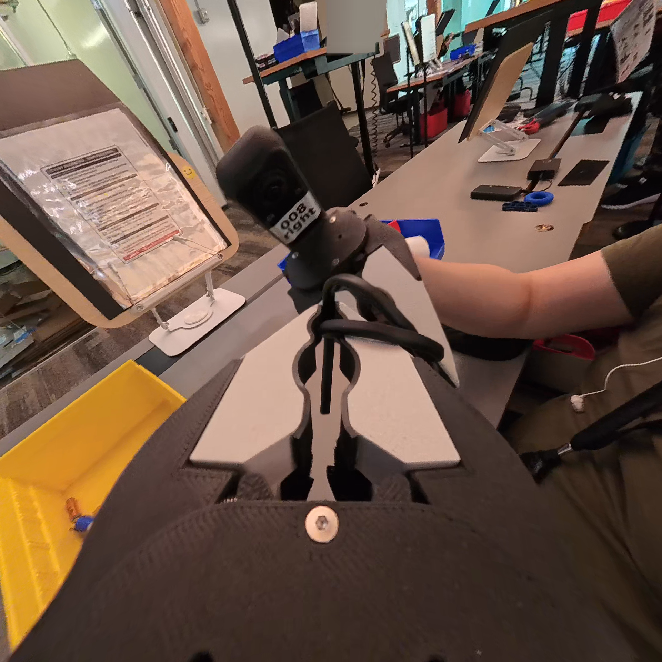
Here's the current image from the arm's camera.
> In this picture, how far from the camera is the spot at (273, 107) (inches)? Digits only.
185.8
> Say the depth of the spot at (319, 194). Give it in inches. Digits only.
46.2
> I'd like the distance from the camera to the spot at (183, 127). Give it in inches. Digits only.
140.5
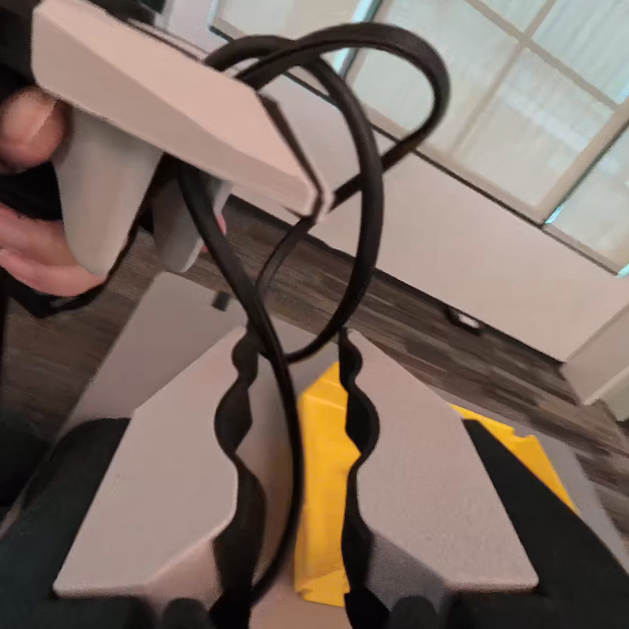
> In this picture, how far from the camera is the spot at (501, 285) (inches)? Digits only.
123.9
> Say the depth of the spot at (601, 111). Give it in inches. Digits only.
105.7
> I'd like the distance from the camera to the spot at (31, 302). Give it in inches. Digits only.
7.2
